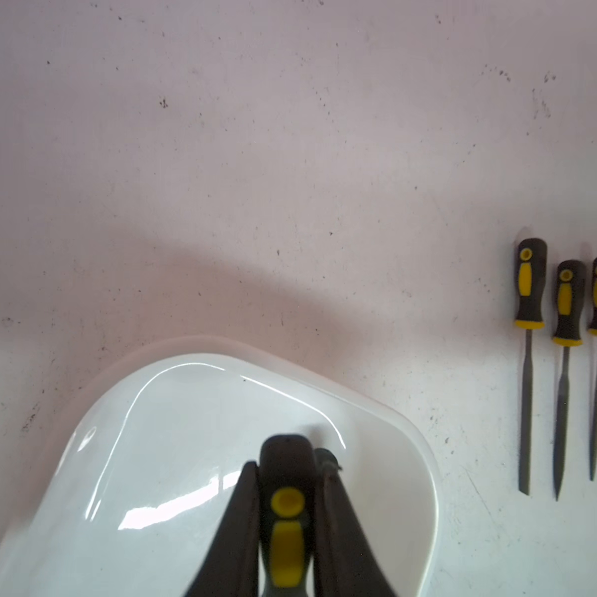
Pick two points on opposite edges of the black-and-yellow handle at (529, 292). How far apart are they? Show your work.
Real size ≈ 6.2 cm
Edge pixels: (528, 329), (531, 238)
Size in pixels = √((531 - 528)² + (329 - 238)²) = 91 px
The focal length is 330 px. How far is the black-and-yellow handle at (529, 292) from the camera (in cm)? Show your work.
Distance = focal length × real size / size in pixels = 330 × 6.2 / 91 = 22.5 cm
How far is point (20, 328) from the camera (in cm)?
15.7
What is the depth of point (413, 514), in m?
0.158
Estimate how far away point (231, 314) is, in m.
0.187
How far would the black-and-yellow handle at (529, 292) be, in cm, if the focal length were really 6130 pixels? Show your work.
Distance = focal length × real size / size in pixels = 6130 × 6.2 / 91 = 417.6 cm
